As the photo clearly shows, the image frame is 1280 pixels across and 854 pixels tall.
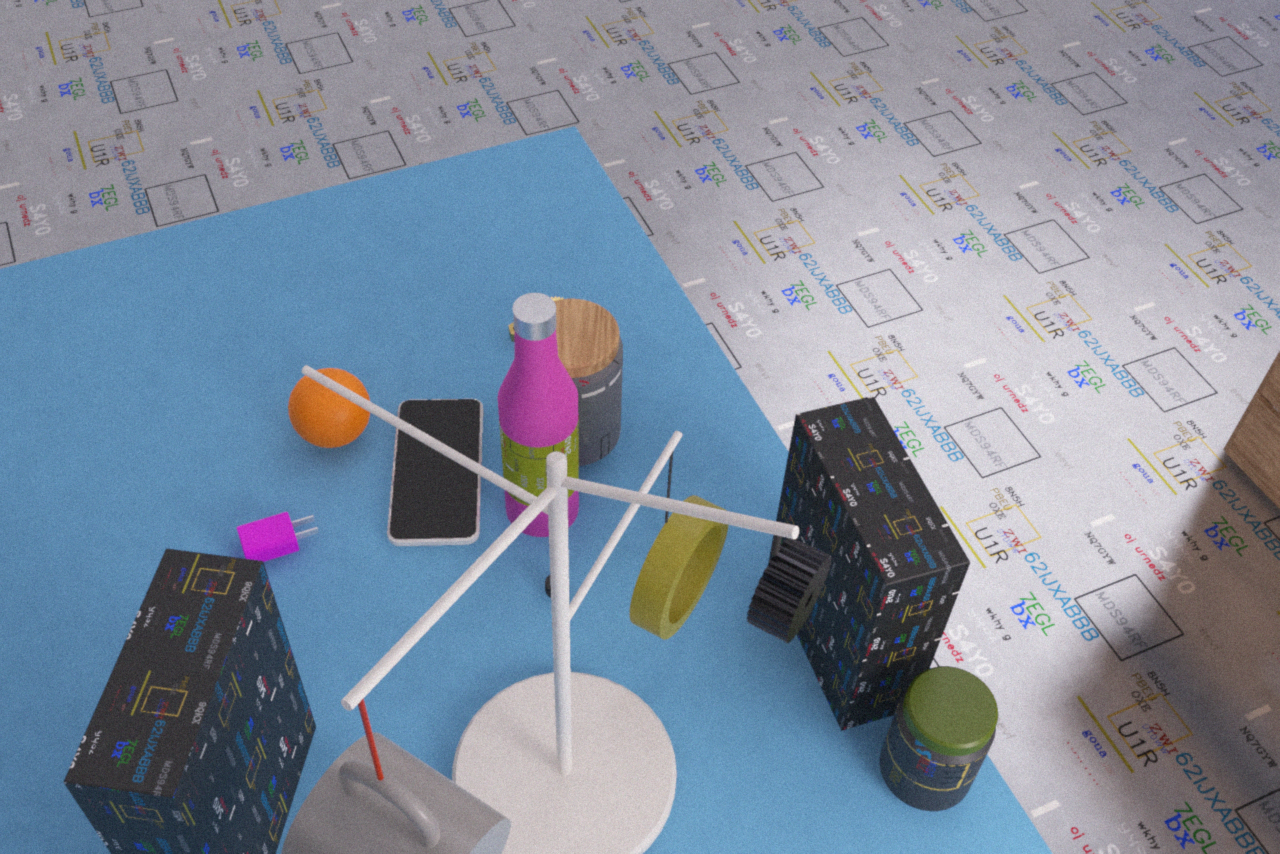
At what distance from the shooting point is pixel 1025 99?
9.670ft

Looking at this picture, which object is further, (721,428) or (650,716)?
(721,428)

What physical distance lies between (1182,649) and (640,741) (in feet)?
4.521

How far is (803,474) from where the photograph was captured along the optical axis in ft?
3.089

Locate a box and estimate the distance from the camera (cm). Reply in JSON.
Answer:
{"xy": [873, 556], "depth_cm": 85.4}

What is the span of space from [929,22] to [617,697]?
8.269 ft

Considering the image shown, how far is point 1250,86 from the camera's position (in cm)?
300.4

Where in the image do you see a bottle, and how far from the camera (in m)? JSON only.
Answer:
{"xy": [537, 411], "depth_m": 0.980}

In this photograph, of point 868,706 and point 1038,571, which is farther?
point 1038,571

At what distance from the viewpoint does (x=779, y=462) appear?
1.149m

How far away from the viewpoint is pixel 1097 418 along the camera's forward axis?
7.729 ft

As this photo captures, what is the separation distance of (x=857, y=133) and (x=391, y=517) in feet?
6.580

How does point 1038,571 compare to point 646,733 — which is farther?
point 1038,571

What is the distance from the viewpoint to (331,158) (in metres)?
2.745

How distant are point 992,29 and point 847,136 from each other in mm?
557

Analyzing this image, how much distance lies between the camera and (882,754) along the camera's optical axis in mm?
957

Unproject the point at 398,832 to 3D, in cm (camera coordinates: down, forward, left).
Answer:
(20.3, 67.5, 12.1)

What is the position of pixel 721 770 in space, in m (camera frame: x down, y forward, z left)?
(0.246, 0.966, -0.058)

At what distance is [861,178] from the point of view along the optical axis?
2.757m
